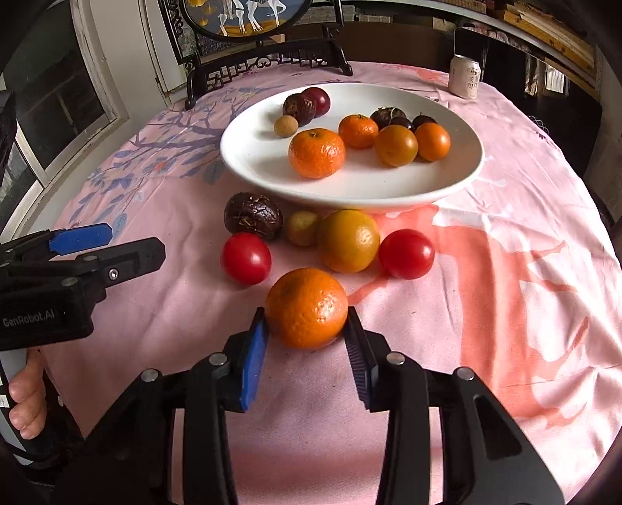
I need to know which of the pink tablecloth at (486, 311) and the small tan fruit at (286, 126) is farther from the camera.
A. the small tan fruit
B. the pink tablecloth
A
Distance of the wrinkled dark passion fruit at (253, 216) from the lens?
A. 2cm
B. 4cm
C. 8cm
D. 14cm
D
Camera distance of the small olive fruit at (302, 228)?
A. 2cm
B. 8cm
C. 4cm
D. 14cm
D
which is deeper the large tangerine at (317, 152) or the yellow-orange citrus at (348, 241)
A. the yellow-orange citrus
B. the large tangerine
B
Which of these two is further from the camera: the dark stand at (268, 62), the surface at (137, 239)?
A. the dark stand at (268, 62)
B. the surface at (137, 239)
A
Is the smaller tangerine at (358, 130) at less than 40cm from the camera?
A. No
B. Yes
B
Give me the direct distance from the small olive fruit at (302, 228) to the yellow-orange citrus at (348, 241).
A. 6cm
B. 3cm
C. 12cm
B
Find which of the surface at (303, 416) and the surface at (396, 111) lies farther from the camera.
A. the surface at (303, 416)
B. the surface at (396, 111)
B
